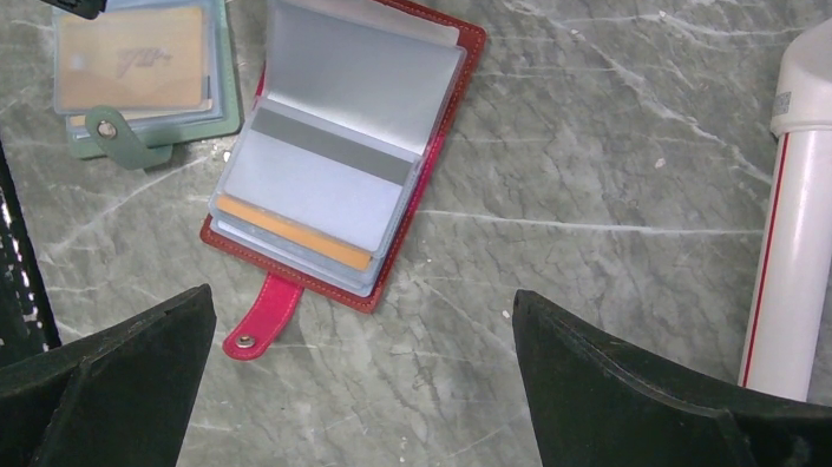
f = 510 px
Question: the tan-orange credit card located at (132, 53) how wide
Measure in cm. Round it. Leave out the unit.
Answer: 5

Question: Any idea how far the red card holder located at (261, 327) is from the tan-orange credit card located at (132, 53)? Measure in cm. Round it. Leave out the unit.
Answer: 17

